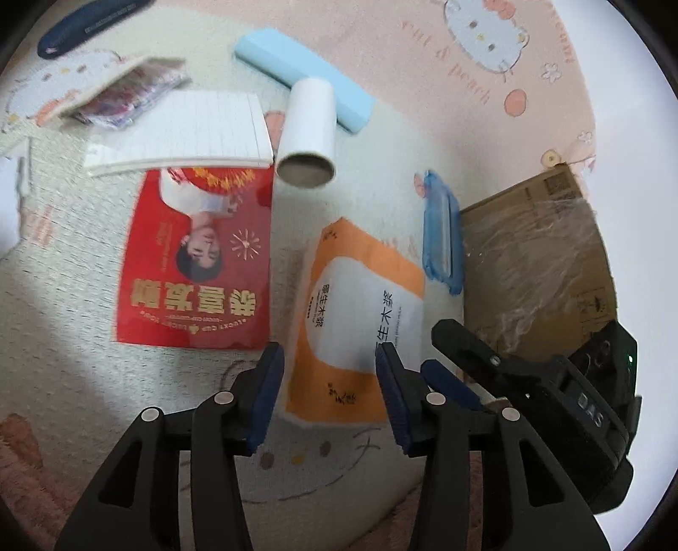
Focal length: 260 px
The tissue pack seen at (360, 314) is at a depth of 0.132 m.
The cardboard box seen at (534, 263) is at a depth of 0.230 m.
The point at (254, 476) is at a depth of 0.114 m.
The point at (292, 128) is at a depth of 0.166 m.
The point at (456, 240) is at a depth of 0.305 m.
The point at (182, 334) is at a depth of 0.114 m.
